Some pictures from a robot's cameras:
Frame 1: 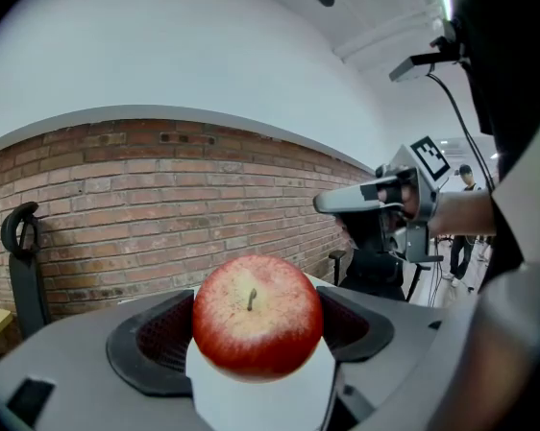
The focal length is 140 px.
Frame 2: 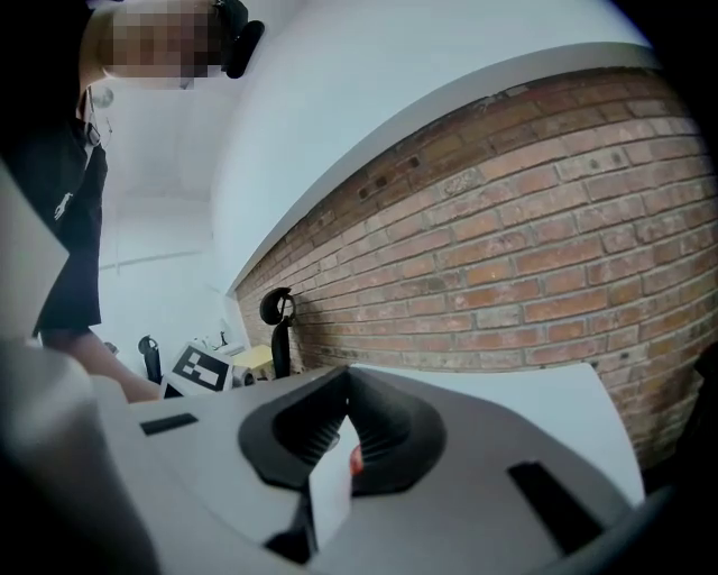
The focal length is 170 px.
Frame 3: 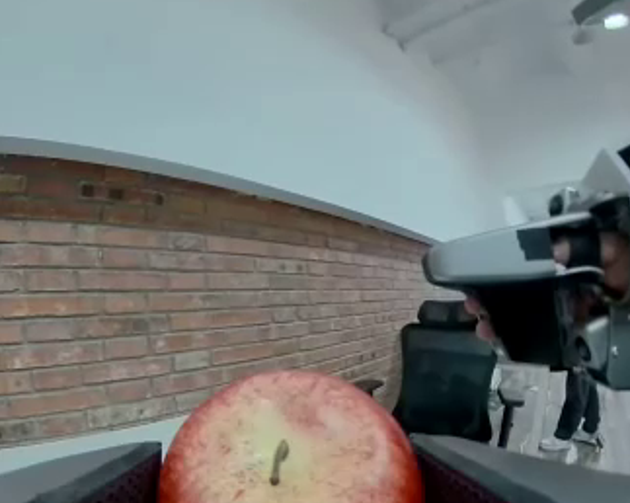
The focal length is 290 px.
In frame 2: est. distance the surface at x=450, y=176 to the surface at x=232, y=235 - 145 cm
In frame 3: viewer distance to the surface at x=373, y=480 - 7 cm
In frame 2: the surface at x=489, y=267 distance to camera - 34 cm
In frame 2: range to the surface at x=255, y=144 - 70 cm
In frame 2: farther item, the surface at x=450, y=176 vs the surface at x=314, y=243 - the surface at x=314, y=243
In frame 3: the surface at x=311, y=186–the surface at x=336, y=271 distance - 41 cm
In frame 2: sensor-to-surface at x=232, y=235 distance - 113 cm
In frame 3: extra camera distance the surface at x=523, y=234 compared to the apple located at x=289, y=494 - 10 cm
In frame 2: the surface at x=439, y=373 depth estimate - 45 cm
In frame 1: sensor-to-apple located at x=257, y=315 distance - 5 cm
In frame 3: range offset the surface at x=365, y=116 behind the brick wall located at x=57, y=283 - 80 cm
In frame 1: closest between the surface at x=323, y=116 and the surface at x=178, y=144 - the surface at x=178, y=144
